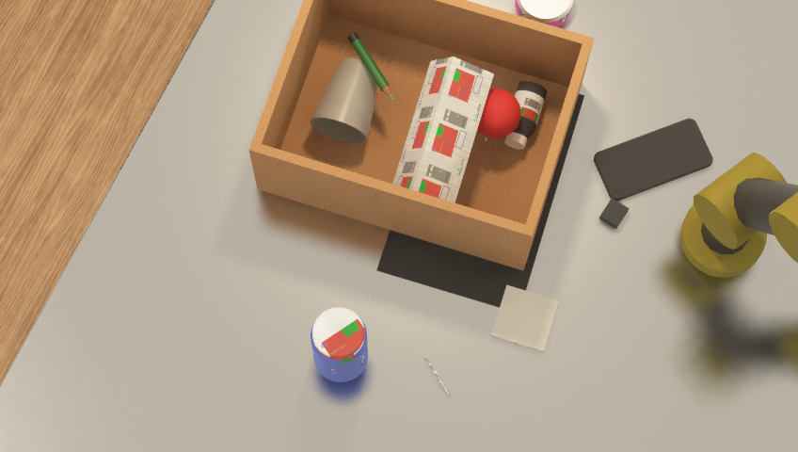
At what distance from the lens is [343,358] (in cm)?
252.9

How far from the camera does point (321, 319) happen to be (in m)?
2.539

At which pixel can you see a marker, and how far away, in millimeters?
(370, 64), 2703 millimeters

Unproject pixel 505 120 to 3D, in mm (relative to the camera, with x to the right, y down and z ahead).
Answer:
(150, -148, 2674)

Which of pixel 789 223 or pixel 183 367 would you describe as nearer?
pixel 789 223

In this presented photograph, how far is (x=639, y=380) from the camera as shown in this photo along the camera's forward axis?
2663 millimetres

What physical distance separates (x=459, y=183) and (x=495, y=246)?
0.329 feet

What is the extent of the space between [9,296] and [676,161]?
145.5 cm

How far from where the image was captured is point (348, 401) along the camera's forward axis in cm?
265.2

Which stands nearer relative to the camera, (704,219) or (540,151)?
(704,219)

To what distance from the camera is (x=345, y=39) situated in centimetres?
280.8

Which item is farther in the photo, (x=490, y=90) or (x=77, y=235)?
(x=77, y=235)

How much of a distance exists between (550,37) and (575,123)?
0.595 feet

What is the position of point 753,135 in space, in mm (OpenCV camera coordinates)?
(515, -132, 2771)

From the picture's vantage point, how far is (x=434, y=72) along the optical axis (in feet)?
8.779

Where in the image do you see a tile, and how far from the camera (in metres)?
(524, 318), 2.684 metres

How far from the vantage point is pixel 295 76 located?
8.847 ft

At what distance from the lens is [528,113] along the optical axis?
2730 mm

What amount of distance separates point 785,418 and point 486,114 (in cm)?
59.3
